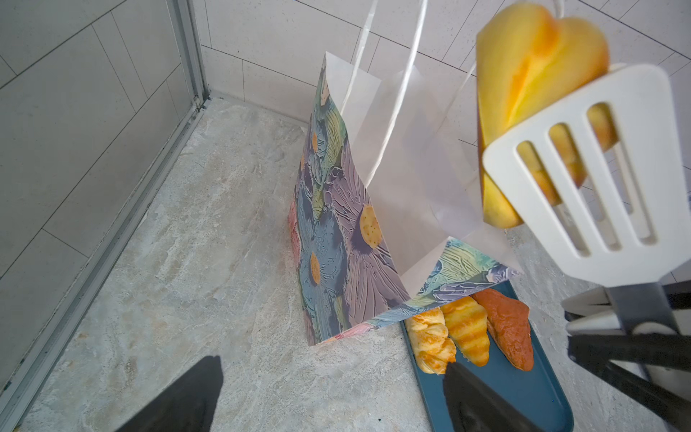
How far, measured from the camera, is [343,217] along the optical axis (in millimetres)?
191

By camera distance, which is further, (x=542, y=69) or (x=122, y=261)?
(x=122, y=261)

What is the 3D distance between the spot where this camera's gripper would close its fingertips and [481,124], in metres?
0.112

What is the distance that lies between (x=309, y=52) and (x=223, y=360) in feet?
1.684

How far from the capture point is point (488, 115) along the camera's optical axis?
0.098 metres

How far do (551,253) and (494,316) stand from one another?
0.388 m

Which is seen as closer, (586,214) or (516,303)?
(586,214)

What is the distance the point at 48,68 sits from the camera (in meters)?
0.265

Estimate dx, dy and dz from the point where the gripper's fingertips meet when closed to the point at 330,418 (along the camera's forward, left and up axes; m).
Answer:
(0.232, 0.003, -0.186)

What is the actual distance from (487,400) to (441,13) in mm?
518

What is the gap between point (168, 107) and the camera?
18.58 inches

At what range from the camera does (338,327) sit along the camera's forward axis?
22.9 cm

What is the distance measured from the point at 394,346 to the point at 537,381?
276 millimetres

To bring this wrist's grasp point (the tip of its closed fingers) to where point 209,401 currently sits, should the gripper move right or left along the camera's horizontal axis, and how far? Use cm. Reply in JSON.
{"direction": "left", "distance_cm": 4.2}

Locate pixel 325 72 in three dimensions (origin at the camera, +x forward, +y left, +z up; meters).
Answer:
(0.203, 0.006, 0.123)

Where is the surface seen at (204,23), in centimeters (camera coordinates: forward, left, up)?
(44.8, 23.9, 35.8)

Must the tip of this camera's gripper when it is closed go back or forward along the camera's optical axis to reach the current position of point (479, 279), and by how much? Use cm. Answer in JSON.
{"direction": "forward", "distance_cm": 6.5}

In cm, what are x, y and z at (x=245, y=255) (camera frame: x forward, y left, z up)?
(39.0, 14.1, -3.8)

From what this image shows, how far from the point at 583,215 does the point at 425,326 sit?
1.045 ft

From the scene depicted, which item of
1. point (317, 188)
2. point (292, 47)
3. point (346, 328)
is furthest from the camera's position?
point (292, 47)

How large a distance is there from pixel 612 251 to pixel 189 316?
15.86 inches

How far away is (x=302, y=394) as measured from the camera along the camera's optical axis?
0.329 m

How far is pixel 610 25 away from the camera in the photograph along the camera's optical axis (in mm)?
378

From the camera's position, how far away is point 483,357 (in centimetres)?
39.0

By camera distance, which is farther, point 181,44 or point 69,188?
point 181,44

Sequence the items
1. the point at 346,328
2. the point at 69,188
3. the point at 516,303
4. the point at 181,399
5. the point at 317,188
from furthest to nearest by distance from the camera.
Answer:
the point at 516,303
the point at 69,188
the point at 317,188
the point at 346,328
the point at 181,399

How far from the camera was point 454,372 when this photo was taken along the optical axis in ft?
0.274
